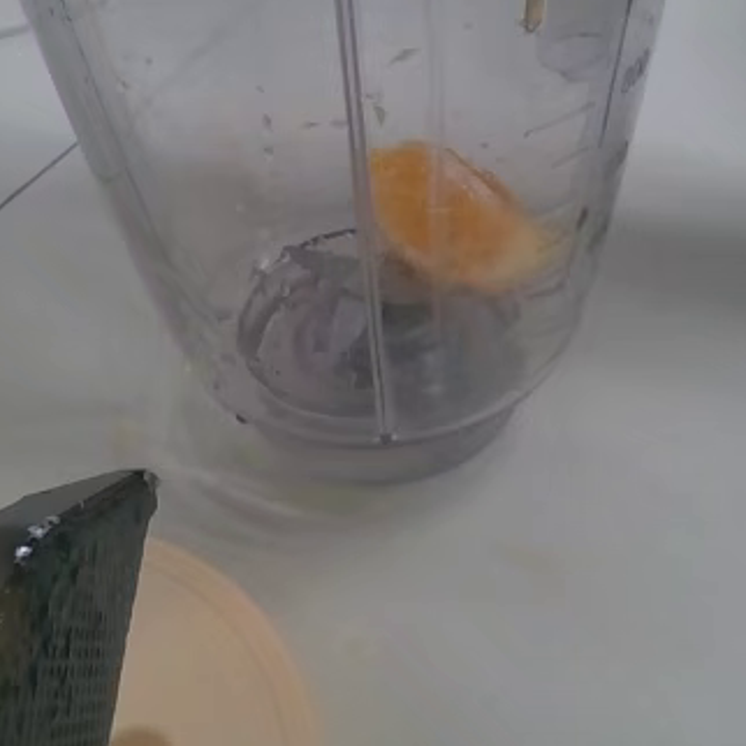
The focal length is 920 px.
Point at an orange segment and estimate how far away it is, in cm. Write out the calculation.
Location: (469, 235)
Opposite edges: (420, 273), (479, 170)
Apparent size = sqrt((479 - 420)**2 + (273 - 170)**2) = 119 px
Real size ~ 2.3 cm
Depth = focal length * real size / apparent size = 920 * 2.3 / 119 = 17.8 cm
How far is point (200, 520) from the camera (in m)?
0.22
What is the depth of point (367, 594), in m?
0.20
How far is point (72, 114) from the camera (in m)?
0.16
